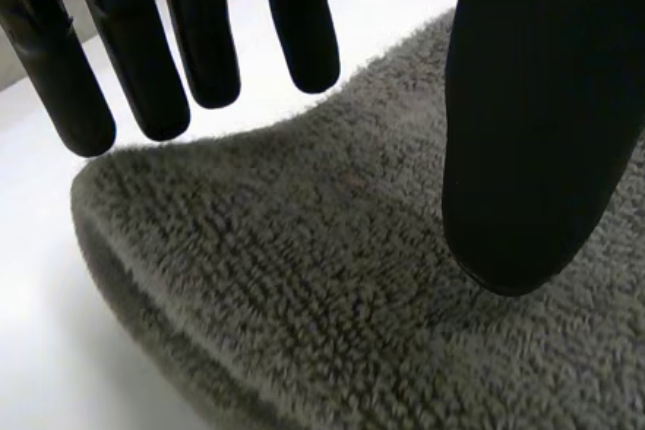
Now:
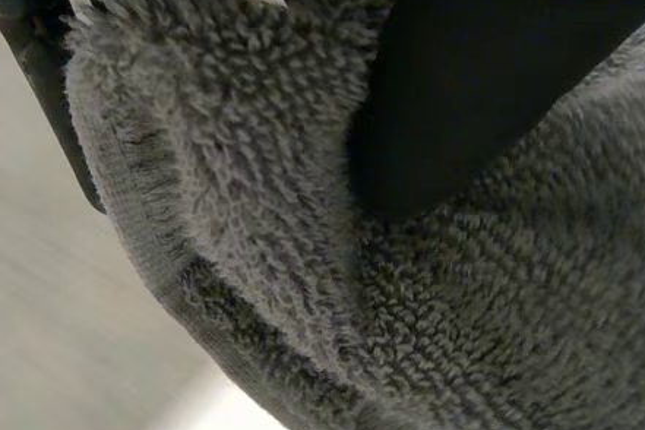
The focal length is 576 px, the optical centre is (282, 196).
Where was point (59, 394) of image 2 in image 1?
out of view
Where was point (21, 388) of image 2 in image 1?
out of view
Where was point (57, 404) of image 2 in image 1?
out of view
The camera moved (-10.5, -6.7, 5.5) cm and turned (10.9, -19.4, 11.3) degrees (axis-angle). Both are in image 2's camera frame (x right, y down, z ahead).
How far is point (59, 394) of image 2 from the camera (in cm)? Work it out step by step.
In image 1: out of view, so can't triangulate
Estimated depth ≈ 49.5 cm
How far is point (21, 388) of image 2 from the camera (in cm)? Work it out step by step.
In image 1: out of view, so can't triangulate
Estimated depth ≈ 48.5 cm
